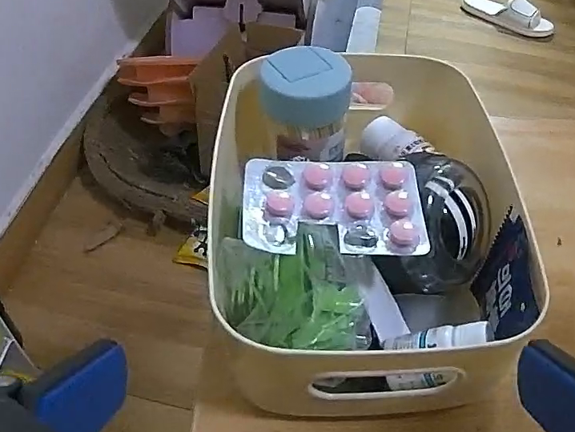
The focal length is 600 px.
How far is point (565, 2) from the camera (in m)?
1.707
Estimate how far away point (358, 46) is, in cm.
143.2
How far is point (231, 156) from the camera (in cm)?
31.1
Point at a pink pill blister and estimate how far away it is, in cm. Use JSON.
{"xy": [369, 203], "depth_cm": 25.8}
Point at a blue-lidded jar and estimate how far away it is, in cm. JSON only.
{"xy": [307, 84], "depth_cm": 30.3}
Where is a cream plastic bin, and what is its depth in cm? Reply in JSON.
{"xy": [436, 102], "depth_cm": 35.2}
